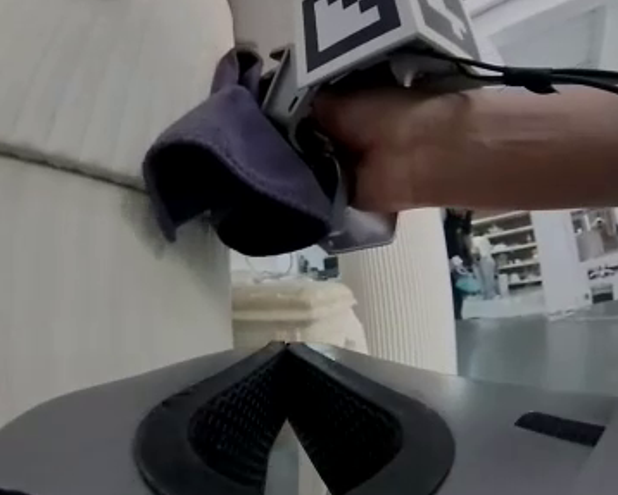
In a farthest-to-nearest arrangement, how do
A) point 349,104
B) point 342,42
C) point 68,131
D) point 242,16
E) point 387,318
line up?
point 387,318 → point 242,16 → point 349,104 → point 342,42 → point 68,131

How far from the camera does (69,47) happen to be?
0.205 feet

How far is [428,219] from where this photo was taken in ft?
1.990

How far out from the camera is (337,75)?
102mm

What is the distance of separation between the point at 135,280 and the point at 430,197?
13.9 cm

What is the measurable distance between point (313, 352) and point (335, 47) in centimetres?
13.1

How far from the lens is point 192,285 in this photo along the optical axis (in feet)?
0.443

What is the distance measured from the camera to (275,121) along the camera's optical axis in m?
0.135

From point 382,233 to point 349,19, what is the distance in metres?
0.133

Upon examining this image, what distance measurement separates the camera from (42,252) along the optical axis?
64 mm

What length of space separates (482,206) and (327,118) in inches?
3.59

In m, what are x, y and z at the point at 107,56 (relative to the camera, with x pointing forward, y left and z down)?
(0.077, 0.088, -0.083)

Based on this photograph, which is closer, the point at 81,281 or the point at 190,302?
the point at 81,281

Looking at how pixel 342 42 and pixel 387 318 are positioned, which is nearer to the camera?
pixel 342 42

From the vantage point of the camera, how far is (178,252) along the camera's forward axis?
125 millimetres

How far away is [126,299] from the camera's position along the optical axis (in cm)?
9.3

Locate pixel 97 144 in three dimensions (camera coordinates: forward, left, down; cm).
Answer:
(7.8, 8.2, -3.9)

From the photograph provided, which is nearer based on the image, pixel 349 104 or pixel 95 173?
pixel 95 173

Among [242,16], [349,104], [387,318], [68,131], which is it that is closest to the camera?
[68,131]

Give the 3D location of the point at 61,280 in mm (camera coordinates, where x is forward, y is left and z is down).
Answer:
(70, 86, 14)

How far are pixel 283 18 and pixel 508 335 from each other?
2.104m

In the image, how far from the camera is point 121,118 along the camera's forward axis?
0.086 metres

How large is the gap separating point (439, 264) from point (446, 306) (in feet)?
0.321
